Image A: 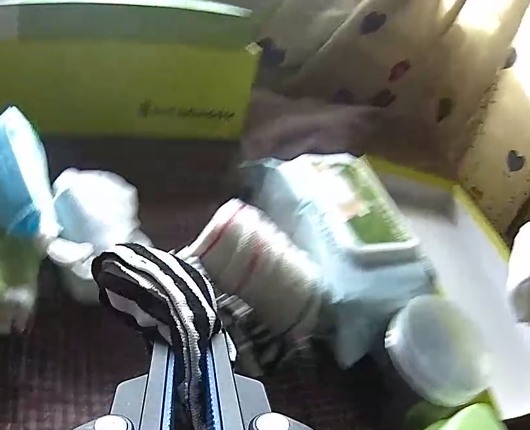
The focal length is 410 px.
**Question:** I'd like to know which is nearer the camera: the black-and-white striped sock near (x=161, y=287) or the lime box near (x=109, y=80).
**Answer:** The black-and-white striped sock is in front.

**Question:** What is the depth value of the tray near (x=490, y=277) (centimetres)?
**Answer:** Somewhere near 38.6 cm.

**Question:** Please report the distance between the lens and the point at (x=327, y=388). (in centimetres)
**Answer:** About 22.5 cm.

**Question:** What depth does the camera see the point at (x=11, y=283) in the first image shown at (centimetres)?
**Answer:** 16.8 cm or so.

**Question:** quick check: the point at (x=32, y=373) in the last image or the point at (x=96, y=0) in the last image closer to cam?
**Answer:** Going with the point at (x=32, y=373) in the last image.

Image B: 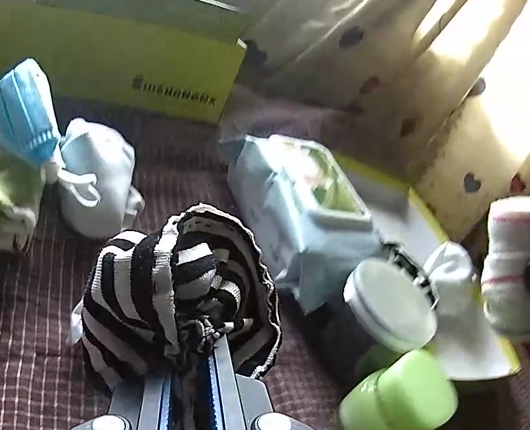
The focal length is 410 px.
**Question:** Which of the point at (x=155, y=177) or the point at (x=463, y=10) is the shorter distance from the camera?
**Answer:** Looks like the point at (x=155, y=177).

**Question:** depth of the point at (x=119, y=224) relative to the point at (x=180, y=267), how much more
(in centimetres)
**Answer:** Estimated 12.4 cm.

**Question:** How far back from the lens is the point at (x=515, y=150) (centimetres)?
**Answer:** About 84.6 cm from the camera.

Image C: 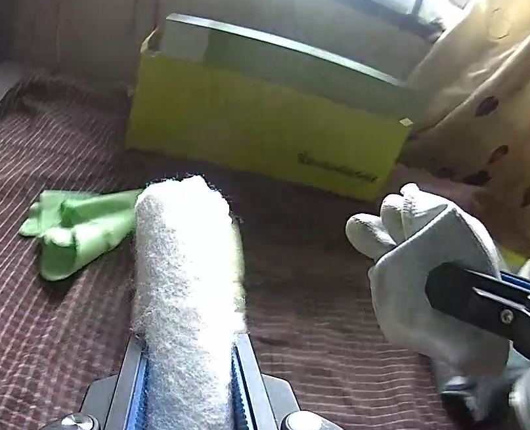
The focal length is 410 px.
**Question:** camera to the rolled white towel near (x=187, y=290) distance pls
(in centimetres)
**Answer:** The rolled white towel near (x=187, y=290) sits about 11.4 cm away.

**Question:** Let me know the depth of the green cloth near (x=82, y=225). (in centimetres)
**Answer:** Around 23.4 cm.

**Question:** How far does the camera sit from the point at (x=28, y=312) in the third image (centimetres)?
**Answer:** Approximately 18.8 cm.

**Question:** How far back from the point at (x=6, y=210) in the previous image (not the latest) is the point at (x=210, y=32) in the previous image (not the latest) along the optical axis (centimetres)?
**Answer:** 19.6 cm behind.

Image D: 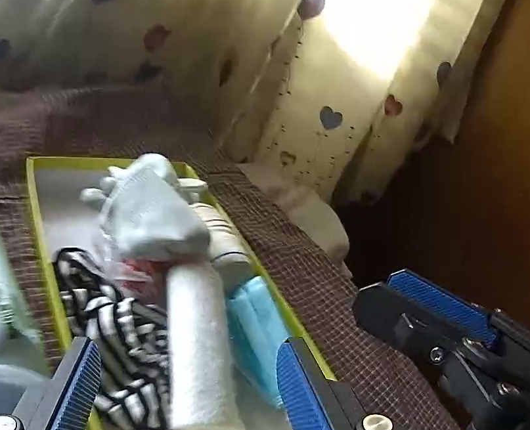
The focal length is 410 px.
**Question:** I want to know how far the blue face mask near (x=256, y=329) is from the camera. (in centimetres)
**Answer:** Roughly 24.7 cm from the viewpoint.

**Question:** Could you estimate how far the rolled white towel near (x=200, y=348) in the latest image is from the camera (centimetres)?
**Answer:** About 21.1 cm.

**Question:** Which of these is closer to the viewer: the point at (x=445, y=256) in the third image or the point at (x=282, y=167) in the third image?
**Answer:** The point at (x=445, y=256) in the third image is closer to the camera.

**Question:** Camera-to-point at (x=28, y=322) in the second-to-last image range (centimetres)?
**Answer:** Roughly 18.2 cm from the viewpoint.

